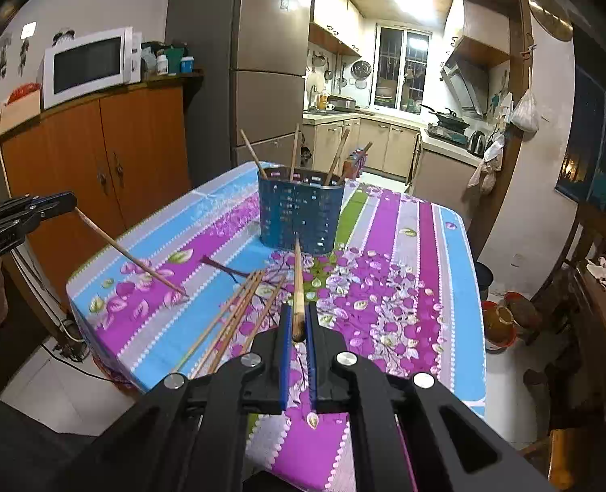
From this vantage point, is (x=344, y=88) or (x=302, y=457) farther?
(x=344, y=88)

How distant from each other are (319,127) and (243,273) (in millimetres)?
1736

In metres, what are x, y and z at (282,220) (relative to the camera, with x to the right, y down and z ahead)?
(-0.037, -0.045, 0.439)

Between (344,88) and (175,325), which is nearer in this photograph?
(175,325)

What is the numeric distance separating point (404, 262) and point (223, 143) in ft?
3.113

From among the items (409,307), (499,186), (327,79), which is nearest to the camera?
(409,307)

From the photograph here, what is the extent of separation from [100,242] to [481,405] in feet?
4.003

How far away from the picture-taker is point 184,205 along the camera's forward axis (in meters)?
0.609

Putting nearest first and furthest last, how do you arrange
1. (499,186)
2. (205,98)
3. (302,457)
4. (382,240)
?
(302,457)
(382,240)
(205,98)
(499,186)

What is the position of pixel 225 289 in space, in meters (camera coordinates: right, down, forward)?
(-0.127, 0.071, 0.386)

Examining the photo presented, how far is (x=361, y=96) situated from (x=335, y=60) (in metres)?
0.663

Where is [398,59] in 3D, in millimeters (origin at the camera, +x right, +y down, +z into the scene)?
(1391, -2701, 2612)

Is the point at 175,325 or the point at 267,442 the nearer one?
the point at 267,442

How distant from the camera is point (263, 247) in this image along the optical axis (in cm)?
48.1

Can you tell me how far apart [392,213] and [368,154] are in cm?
278.8

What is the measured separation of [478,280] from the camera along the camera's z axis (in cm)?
127.4

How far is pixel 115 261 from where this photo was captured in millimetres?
415

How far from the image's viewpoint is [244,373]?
0.070 metres

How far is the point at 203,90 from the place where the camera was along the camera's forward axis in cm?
92.4

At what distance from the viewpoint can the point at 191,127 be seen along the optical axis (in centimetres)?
106.1

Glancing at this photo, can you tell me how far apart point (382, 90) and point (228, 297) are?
3.761m

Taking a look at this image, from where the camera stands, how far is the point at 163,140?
0.897 meters

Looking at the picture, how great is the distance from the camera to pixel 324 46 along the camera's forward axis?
7.478ft
